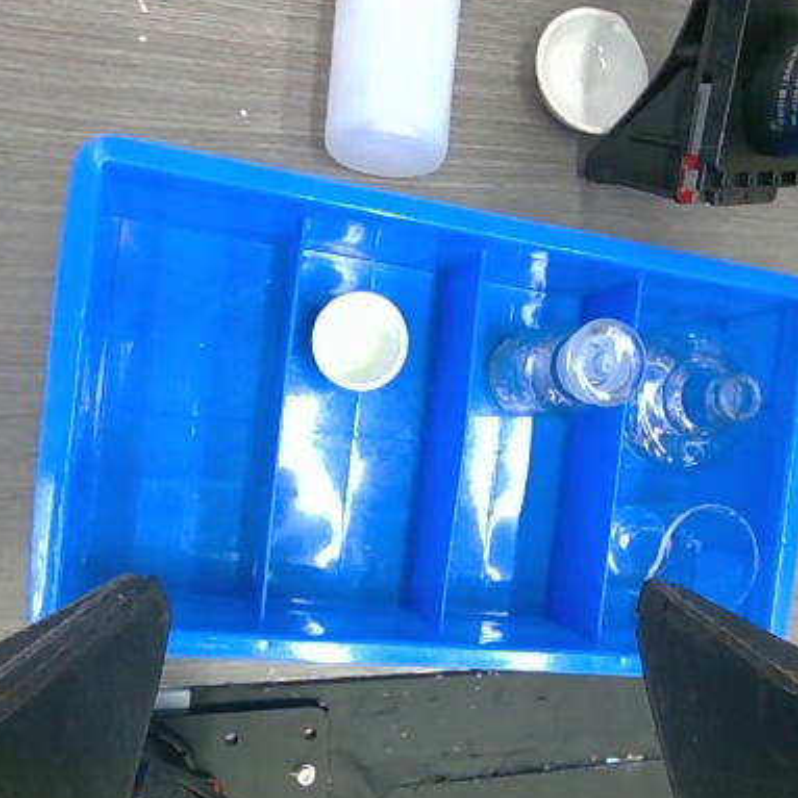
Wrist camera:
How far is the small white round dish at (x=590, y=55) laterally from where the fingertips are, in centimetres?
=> right 9.7
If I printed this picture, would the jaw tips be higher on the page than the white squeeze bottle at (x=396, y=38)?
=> No
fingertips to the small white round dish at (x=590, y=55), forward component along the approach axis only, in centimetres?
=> 37.1
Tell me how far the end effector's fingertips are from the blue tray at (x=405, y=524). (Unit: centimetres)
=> 28.3
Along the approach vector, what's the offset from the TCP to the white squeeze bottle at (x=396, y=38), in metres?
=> 0.312
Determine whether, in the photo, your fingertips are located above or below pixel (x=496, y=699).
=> Above
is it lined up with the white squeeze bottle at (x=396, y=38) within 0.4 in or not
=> No
